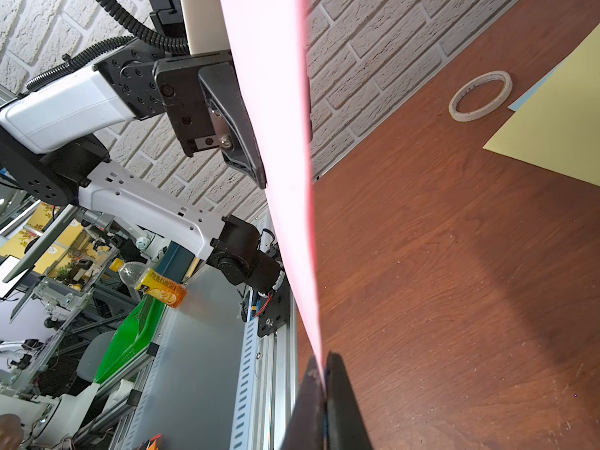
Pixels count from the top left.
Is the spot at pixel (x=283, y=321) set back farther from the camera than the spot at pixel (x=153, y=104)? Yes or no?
Yes
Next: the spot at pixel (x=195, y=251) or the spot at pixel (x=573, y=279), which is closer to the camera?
The spot at pixel (x=573, y=279)
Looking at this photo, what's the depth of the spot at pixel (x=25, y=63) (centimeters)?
62.5 centimetres
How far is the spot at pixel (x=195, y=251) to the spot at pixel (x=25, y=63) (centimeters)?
53.9 centimetres
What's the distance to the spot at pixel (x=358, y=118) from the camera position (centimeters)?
67.8 centimetres
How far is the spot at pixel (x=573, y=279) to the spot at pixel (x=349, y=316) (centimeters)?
24.2 centimetres
